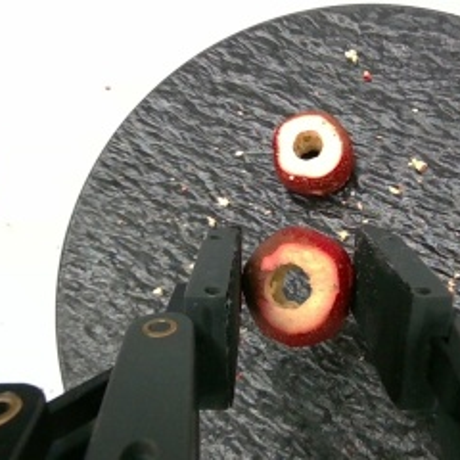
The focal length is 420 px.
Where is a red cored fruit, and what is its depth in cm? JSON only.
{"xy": [299, 322], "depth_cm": 8.5}
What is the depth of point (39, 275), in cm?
20.6
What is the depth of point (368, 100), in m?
0.161
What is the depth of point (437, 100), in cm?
15.1
